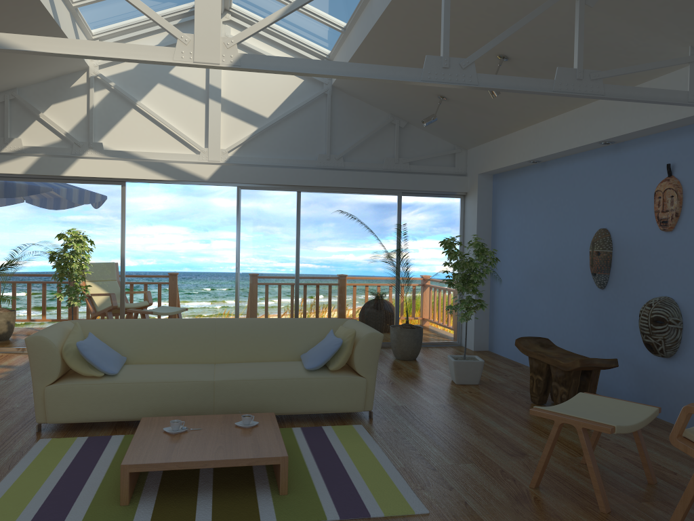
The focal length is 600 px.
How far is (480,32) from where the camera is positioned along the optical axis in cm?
476

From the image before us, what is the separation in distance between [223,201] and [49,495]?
1104cm

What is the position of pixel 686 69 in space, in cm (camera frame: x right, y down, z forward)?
(233, -131, 413)

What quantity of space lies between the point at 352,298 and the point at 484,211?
197 cm

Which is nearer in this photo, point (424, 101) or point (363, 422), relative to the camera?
point (363, 422)

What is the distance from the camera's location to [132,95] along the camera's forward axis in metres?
6.97

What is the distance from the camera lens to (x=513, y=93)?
5.62 metres

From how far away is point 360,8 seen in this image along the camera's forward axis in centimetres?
576

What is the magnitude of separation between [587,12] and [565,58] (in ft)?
2.22

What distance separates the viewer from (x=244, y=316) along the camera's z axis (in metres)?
7.28

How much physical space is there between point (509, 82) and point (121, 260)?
5058 millimetres

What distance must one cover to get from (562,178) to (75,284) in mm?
5115

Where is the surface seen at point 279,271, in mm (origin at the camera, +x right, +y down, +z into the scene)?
(-825, 137, 7351)

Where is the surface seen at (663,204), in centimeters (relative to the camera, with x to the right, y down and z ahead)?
(238, -42, 453)

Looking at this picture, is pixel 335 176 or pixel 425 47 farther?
pixel 335 176

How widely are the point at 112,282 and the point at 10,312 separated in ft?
3.74

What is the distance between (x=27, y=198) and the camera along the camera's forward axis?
267 inches

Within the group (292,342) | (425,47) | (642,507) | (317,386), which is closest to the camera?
(642,507)

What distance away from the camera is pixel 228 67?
327cm

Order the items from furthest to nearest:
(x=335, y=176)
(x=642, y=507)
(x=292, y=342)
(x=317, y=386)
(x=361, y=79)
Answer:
(x=335, y=176) → (x=292, y=342) → (x=317, y=386) → (x=361, y=79) → (x=642, y=507)

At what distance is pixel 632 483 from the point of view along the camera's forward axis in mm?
3307

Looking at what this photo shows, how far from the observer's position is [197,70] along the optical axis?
7116 mm

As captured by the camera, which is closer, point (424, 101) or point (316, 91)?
point (424, 101)
